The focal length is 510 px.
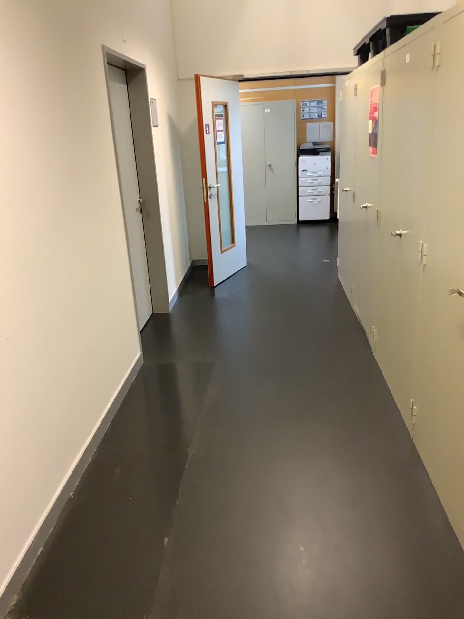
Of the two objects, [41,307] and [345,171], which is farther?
[345,171]

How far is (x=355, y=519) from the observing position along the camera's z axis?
2068 mm

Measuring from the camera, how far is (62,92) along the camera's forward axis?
237 cm

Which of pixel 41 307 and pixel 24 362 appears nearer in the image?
pixel 24 362

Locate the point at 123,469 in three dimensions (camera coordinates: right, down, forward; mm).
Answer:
(-517, 799, 2469)

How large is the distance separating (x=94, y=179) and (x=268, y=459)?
174 cm

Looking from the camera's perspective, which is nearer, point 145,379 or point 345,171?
point 145,379

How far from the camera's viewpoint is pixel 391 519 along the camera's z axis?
206cm

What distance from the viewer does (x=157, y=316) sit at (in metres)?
4.48

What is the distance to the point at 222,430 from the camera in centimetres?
275

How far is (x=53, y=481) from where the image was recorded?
2.20m

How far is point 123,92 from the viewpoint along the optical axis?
392cm

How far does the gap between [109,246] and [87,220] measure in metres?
0.37

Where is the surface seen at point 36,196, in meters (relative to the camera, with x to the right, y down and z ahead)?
(-0.78, -0.43, 2.05)

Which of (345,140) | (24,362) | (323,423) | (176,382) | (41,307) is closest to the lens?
(24,362)

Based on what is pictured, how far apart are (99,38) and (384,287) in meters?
2.18

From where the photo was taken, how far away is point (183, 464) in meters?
2.49

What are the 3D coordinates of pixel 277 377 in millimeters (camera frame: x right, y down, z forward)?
(301, 477, 3295)

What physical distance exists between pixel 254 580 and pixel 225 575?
11 centimetres

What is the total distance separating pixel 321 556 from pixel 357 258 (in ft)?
8.75

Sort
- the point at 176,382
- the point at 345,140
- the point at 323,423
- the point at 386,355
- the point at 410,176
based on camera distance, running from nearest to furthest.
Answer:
the point at 410,176 < the point at 323,423 < the point at 386,355 < the point at 176,382 < the point at 345,140

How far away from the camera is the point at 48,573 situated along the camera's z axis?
1.91m

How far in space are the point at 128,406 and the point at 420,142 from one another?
2091mm
